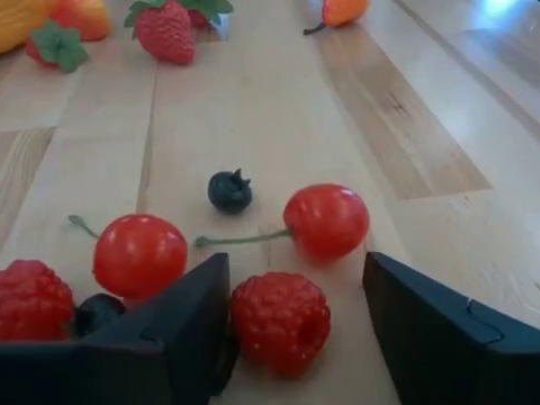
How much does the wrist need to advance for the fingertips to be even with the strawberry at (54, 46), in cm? 12.3 cm.
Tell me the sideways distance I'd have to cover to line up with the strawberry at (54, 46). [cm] 13.1 cm left.
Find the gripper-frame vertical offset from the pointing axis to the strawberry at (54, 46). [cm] 7.0 cm up.
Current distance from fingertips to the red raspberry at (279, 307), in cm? 2.5 cm.
